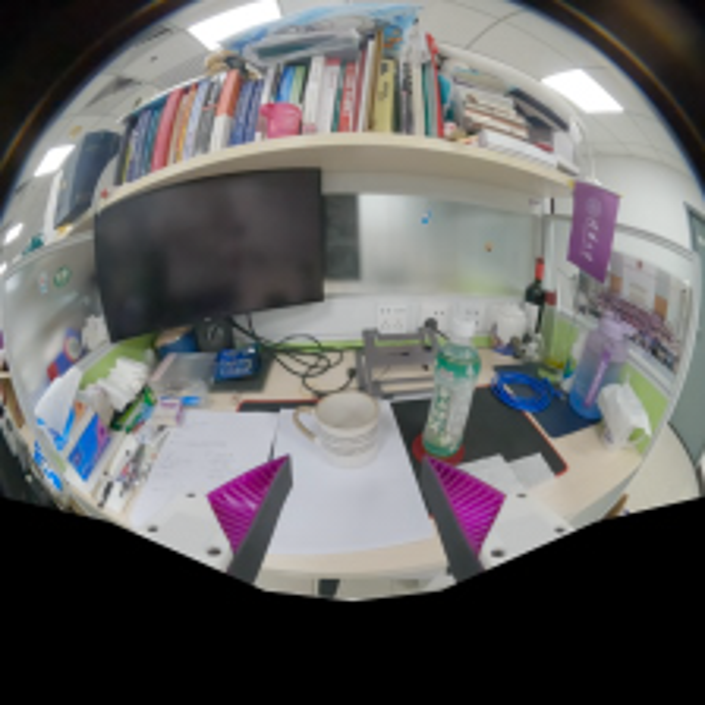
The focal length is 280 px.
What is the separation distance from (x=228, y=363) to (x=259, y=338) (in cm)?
12.0

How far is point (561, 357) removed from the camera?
566 mm

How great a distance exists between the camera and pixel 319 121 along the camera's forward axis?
1.174 ft

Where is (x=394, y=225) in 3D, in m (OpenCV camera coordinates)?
(0.104, -0.319, 0.639)

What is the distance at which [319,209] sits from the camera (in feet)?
1.800

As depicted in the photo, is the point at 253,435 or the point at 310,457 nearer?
the point at 310,457

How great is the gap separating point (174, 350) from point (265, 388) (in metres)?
0.281

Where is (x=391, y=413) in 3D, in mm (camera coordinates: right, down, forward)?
(70, 114, 493)

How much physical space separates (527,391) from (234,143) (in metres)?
0.832

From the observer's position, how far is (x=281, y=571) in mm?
242

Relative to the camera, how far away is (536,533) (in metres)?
0.061

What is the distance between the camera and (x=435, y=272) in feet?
2.290

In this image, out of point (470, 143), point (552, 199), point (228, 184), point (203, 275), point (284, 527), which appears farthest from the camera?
point (552, 199)

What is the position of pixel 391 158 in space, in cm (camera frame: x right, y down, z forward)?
(7.4, -37.5, 43.6)

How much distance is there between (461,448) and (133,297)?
2.373ft

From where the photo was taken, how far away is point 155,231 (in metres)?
0.425

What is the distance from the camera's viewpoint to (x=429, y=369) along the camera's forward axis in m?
0.652

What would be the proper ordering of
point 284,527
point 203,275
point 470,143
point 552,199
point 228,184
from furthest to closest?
point 552,199 → point 203,275 → point 228,184 → point 470,143 → point 284,527

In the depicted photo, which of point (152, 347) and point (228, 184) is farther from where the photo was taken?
point (152, 347)

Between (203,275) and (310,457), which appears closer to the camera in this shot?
(310,457)

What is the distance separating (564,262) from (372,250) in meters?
0.551

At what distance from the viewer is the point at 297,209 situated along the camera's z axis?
53.2 centimetres

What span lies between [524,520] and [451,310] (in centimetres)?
69.6
